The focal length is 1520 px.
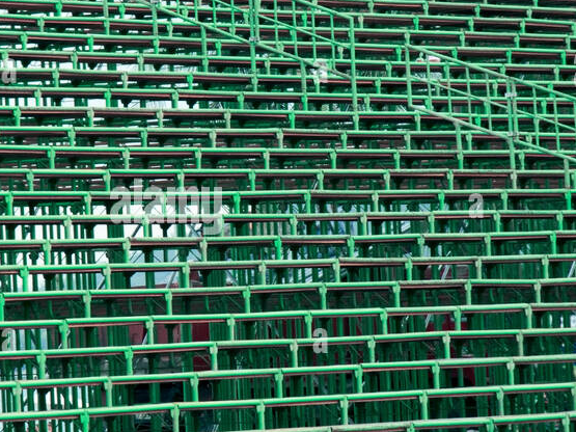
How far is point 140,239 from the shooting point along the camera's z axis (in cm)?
1460

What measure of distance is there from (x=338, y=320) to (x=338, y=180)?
9.22ft

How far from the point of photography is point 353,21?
67.0 ft

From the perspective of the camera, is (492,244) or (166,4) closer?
(492,244)

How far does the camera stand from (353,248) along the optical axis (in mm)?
15348

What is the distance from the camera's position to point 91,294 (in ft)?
44.5

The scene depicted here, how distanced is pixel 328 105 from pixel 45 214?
16.0 feet

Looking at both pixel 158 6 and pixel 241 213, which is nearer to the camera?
pixel 241 213

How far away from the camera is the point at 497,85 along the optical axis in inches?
784

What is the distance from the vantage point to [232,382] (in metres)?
14.0

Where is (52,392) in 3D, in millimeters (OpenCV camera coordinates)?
(-2110, 1578, 13541)

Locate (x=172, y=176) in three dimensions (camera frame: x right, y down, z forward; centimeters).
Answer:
(-119, -41, 1574)

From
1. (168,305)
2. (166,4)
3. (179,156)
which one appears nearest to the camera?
(168,305)

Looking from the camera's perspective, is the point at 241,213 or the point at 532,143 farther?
the point at 532,143

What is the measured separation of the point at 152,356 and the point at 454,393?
2.75m

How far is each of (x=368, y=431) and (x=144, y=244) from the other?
2.87 metres

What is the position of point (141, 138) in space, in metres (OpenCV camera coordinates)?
(-1.58, -0.84, 16.47)

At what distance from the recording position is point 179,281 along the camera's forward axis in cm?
1488

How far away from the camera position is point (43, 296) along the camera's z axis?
13418 millimetres

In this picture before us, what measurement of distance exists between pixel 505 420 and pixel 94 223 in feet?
14.5

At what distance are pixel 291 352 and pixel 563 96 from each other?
270 inches

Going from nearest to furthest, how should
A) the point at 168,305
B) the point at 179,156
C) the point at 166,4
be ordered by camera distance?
the point at 168,305
the point at 179,156
the point at 166,4

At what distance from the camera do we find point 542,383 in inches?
580
